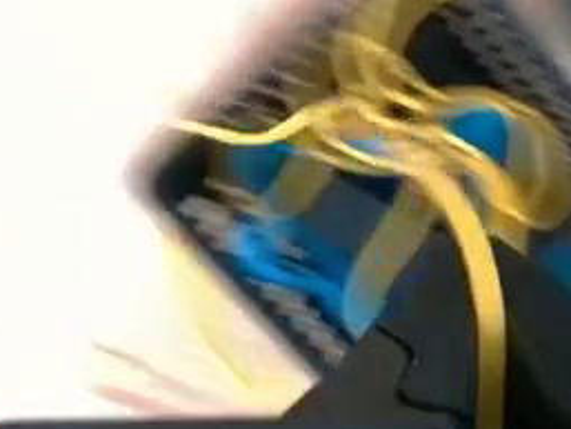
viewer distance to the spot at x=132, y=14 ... 248 mm
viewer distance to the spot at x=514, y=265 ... 89 mm
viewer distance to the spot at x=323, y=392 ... 64 mm
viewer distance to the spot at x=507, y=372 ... 78 mm
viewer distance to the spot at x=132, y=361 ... 279 mm
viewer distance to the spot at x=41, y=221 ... 269 mm
